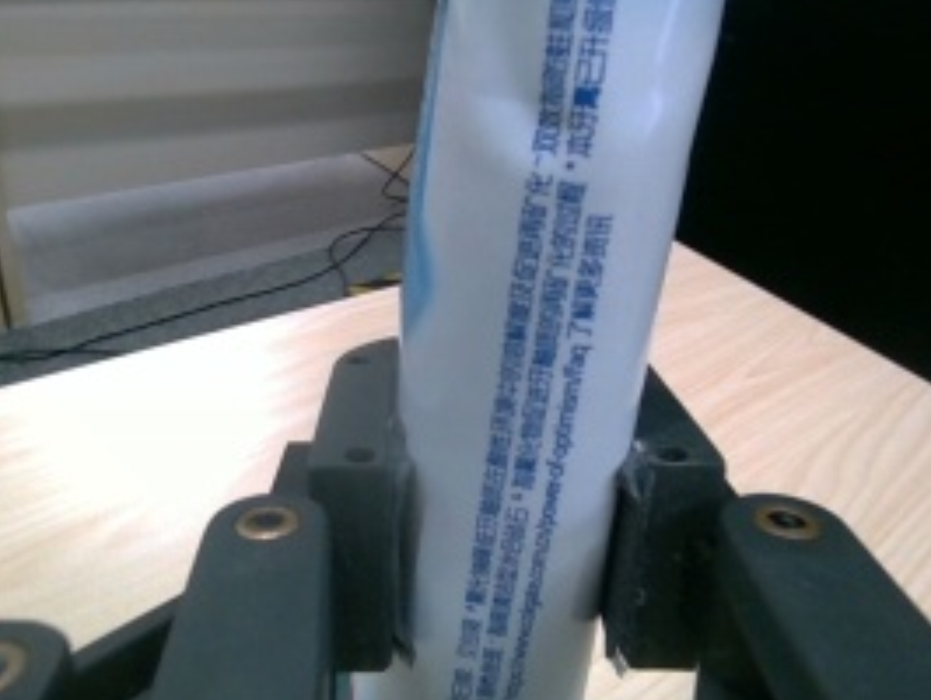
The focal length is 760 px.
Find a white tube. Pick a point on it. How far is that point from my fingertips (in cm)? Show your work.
Where the fingertips would meet: at (478, 404), depth ≈ 11.4 cm
White tube: at (579, 12), depth ≈ 6.3 cm
Ahead = object depth - fingertip depth = 6.3 - 11.4 = -5.1 cm
Right of the fingertips ≈ 0.4 cm
Down from the fingertips ≈ -3.6 cm
Total distance = √(ahead² + right² + down²) = √((-5.1)² + 0.4² + (-3.6)²) = 6.3 cm
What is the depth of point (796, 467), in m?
0.385
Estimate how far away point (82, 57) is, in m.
1.292
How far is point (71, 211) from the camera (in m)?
1.870
